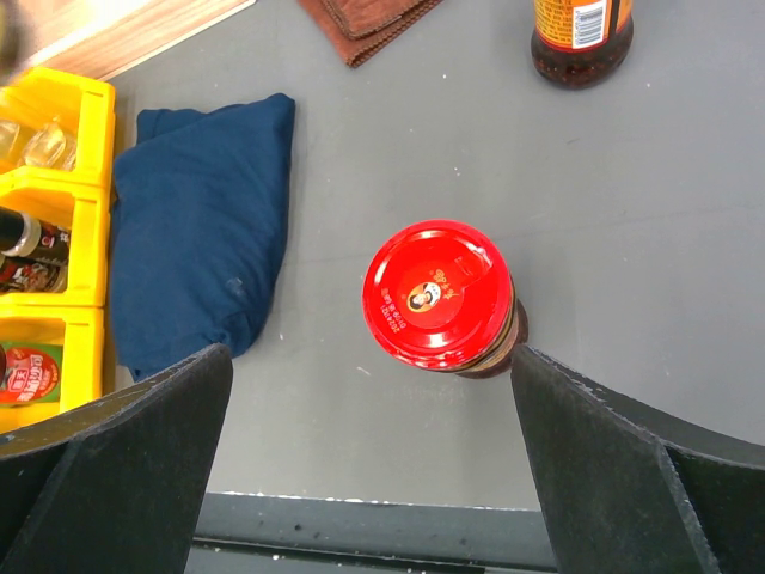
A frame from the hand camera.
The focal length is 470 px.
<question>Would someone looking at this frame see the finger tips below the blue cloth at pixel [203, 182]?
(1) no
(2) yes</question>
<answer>2</answer>
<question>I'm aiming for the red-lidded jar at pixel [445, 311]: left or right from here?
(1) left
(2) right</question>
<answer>2</answer>
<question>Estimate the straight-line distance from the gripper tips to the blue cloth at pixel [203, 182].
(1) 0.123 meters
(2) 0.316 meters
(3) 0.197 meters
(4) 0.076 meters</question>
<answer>2</answer>
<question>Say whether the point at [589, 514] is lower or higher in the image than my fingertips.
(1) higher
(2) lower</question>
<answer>2</answer>
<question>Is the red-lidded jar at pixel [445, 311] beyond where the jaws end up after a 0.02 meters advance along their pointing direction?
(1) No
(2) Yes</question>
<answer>2</answer>
